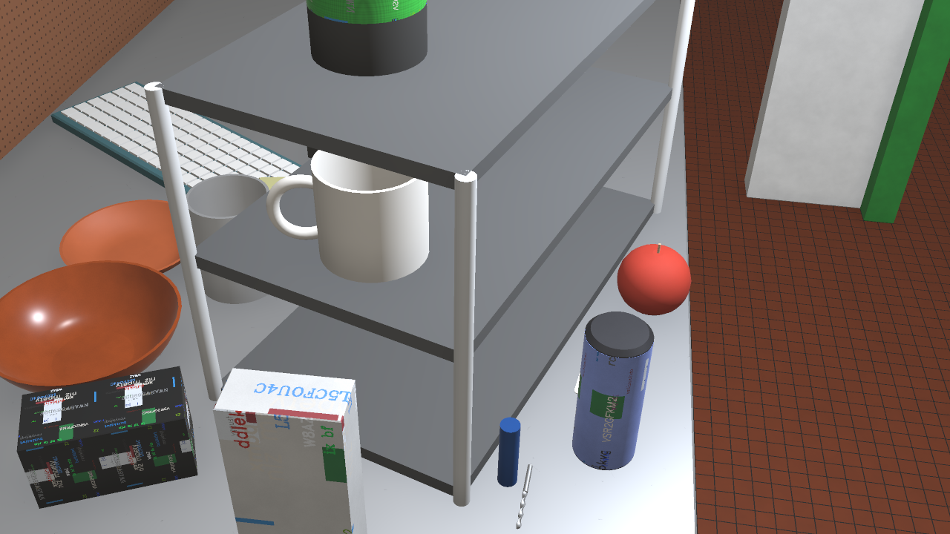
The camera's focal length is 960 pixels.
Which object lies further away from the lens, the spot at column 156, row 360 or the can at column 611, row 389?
The spot at column 156, row 360 is more distant.
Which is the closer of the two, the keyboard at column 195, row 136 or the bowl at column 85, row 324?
Looks like the bowl.
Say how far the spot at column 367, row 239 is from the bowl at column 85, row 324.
It's about 37.1 centimetres.
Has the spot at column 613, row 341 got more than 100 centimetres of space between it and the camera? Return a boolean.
false
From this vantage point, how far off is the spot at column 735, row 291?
The spot at column 735, row 291 sits about 217.8 centimetres away.
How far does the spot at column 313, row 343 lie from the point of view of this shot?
It's about 90.0 centimetres away.
